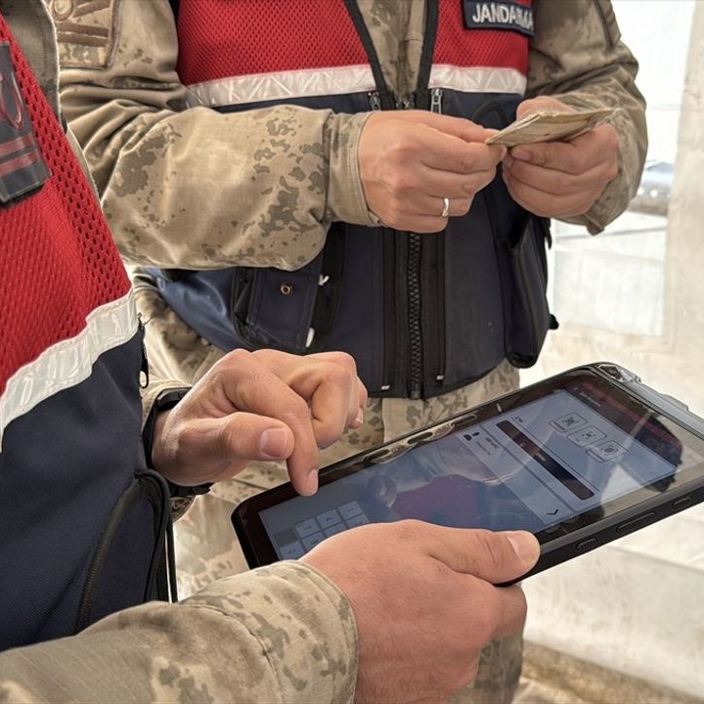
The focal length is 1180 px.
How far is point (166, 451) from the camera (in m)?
0.750
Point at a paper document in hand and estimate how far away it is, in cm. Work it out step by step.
Position in the image: (550, 127)
Opposite edges: (486, 141), (615, 112)
Span in the image = sqrt((615 - 486)^2 + (141 - 112)^2) = 132 px
Physical span ≈ 9.5 cm
Distance from the camera = focal length * physical span / span in the image = 1180 * 9.5 / 132 = 84.9 cm
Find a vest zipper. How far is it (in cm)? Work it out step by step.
Position in the image: (415, 303)
Opposite edges: (405, 96), (417, 396)
Span in the image = sqrt((417 - 405)^2 + (396 - 96)^2) = 300 px
Physical span ≈ 25.1 cm
Distance from the camera = focal length * physical span / span in the image = 1180 * 25.1 / 300 = 98.7 cm
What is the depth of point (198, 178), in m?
0.902
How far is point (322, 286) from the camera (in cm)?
96.2
